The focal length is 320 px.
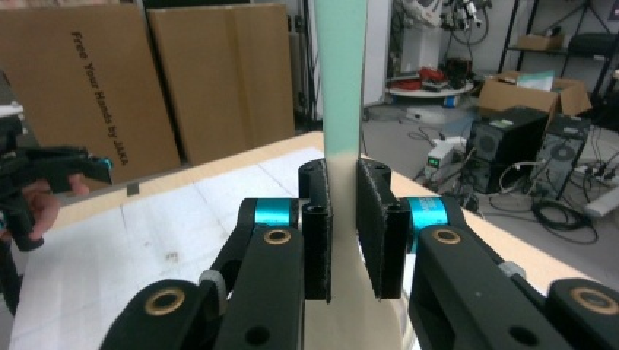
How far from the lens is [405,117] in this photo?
2.60 metres

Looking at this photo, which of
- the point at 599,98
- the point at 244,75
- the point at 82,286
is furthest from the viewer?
the point at 599,98

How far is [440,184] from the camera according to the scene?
1.72 m

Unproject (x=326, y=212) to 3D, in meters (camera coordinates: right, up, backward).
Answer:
(0.004, -0.009, -0.072)

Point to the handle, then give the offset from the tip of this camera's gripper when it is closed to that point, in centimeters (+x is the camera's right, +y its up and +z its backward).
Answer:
[340,72], offset (0.0, 3.5, 2.6)

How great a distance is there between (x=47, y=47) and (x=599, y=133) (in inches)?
128.18

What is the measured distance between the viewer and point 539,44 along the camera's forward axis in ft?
7.90

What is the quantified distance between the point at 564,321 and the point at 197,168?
0.69 meters

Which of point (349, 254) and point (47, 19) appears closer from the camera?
point (349, 254)

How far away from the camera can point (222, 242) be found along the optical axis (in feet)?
1.46

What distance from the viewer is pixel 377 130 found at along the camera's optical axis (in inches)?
94.59

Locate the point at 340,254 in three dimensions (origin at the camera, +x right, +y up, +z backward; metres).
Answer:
(0.010, -0.024, -0.097)

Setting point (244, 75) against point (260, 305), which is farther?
point (244, 75)

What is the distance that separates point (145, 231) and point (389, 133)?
209.4cm

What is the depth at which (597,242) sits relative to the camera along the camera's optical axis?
128.7 centimetres

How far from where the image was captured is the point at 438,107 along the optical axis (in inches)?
108.90

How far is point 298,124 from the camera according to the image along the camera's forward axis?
2.44 meters

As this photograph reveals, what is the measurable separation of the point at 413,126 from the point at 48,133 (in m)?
2.29
